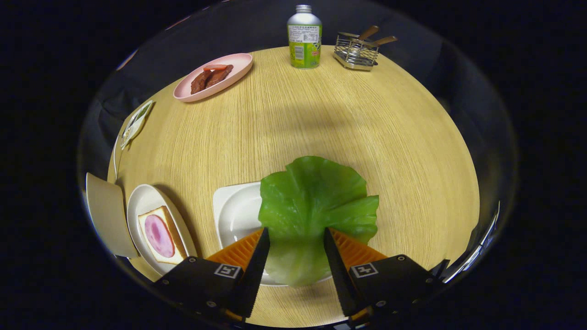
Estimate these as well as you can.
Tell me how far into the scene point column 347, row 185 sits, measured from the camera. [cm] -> About 14.0 cm.
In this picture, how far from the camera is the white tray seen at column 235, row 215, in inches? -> Its depth is about 6.1 in.
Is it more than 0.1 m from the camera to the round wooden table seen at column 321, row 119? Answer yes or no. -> Yes.
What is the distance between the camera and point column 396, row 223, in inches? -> 5.7 in.
